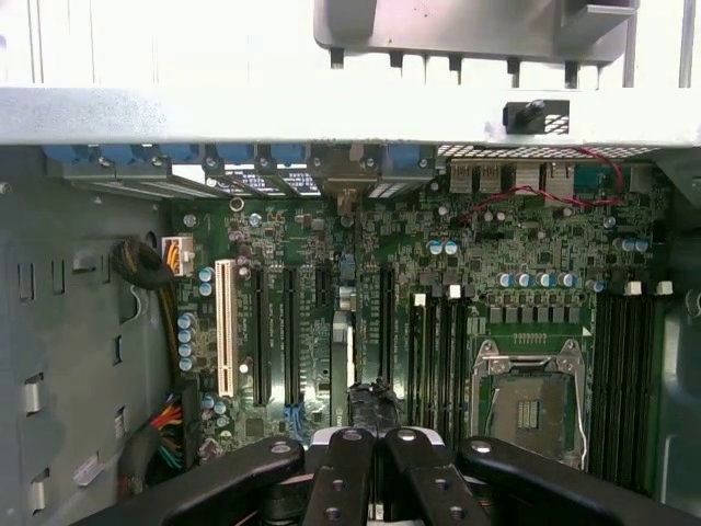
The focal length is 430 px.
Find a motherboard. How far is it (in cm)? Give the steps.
Position in the image: (449, 295)
Opposite edges: (179, 314), (614, 317)
Size in pixels = √((614 − 179)² + (317 − 314)²) = 435 px
Physical size ≈ 28.5 cm
Depth = focal length × physical size ÷ size in pixels = 430 × 28.5 ÷ 435 = 28.2 cm
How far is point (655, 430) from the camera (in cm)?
28.9
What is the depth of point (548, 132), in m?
0.127
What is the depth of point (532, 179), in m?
0.248
